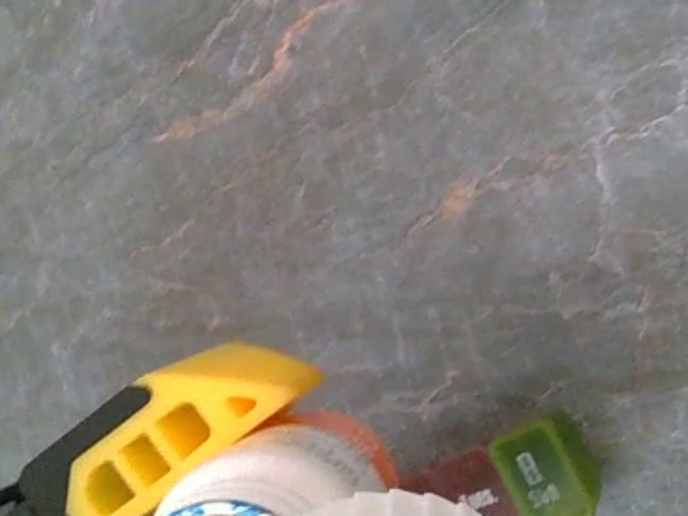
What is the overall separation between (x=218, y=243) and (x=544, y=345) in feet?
0.593

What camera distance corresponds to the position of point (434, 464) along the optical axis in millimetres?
301

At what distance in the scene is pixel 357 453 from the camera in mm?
161

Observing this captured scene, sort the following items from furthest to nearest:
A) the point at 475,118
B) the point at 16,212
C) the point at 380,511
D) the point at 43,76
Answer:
the point at 16,212, the point at 43,76, the point at 475,118, the point at 380,511

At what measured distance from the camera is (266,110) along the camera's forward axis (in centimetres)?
36.4

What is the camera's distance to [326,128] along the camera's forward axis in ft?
1.125

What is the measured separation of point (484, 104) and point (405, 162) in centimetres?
4.3

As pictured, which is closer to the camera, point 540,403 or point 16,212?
point 540,403

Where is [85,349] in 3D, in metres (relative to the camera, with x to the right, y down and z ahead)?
(-0.159, 0.057, 0.476)

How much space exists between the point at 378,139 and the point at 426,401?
115mm

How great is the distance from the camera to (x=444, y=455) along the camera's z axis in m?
0.322

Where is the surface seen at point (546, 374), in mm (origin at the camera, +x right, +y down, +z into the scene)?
(80, 46, 289)

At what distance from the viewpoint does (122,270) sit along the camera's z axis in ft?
1.455

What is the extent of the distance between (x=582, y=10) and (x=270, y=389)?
18.6 cm

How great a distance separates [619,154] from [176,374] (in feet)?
0.579

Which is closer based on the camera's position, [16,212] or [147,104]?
[147,104]

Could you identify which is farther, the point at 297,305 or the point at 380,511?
the point at 297,305

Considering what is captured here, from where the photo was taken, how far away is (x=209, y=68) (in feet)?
1.260

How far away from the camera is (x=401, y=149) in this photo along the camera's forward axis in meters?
0.320

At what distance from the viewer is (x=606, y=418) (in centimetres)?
27.6

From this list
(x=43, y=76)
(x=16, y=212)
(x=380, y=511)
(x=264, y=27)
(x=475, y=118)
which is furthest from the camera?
(x=16, y=212)

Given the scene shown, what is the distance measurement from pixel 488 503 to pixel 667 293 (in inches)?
4.12

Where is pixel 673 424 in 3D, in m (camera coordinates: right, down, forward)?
(0.119, 0.060, 0.261)
